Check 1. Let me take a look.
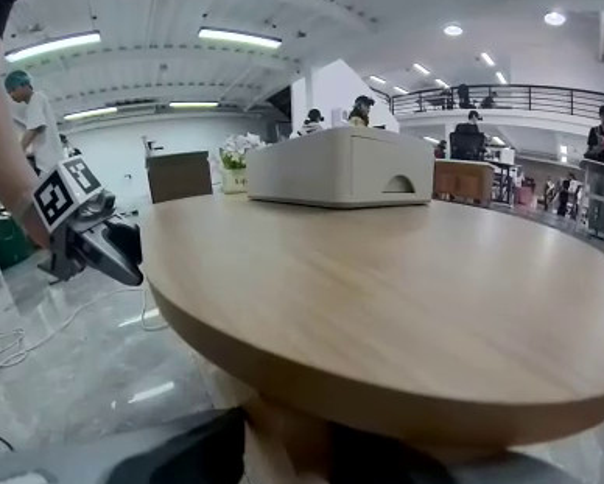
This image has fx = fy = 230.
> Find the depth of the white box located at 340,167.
Maybe 25.1 cm.
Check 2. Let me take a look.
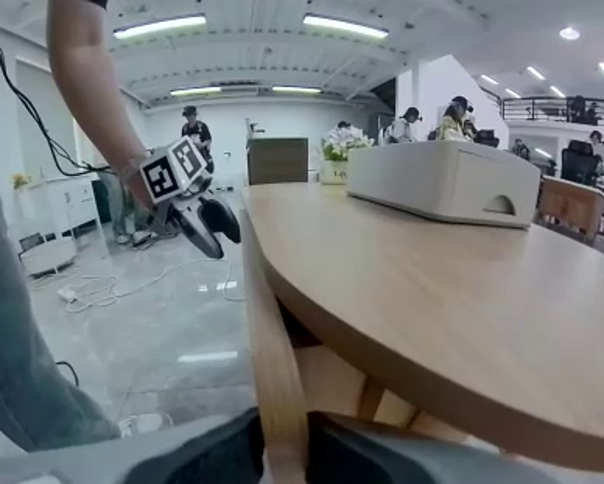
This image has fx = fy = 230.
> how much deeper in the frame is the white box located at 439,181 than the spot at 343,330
Just about 15.8 cm.
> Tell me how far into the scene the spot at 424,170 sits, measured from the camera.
26.2 cm, roughly.
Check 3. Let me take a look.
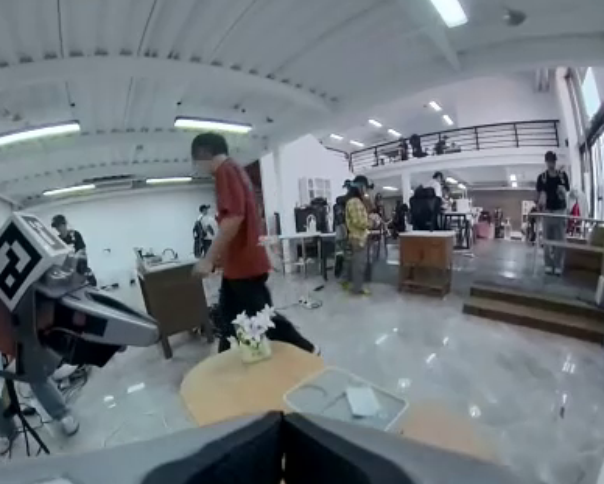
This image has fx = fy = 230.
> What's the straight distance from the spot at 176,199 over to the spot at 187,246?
126.1 cm
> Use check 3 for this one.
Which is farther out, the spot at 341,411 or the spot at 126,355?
That would be the spot at 126,355.
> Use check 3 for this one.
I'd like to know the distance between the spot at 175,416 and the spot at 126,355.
Just about 115.6 cm.
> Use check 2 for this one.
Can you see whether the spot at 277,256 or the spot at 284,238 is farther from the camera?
The spot at 284,238, I'd say.
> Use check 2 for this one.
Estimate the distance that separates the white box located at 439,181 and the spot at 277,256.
Looks like 20.6 cm.
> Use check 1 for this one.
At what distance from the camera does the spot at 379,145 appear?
Approximately 27.1 cm.
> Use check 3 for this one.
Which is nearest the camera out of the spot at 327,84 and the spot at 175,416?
The spot at 175,416 is closer.
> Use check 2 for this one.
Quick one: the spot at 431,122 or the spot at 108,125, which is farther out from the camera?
Farther: the spot at 431,122
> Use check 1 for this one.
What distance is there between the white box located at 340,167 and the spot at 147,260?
I get 20.5 cm.
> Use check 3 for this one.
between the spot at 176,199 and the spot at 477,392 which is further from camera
The spot at 176,199 sits farther back.
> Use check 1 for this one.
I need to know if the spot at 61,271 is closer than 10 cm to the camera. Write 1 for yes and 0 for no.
0
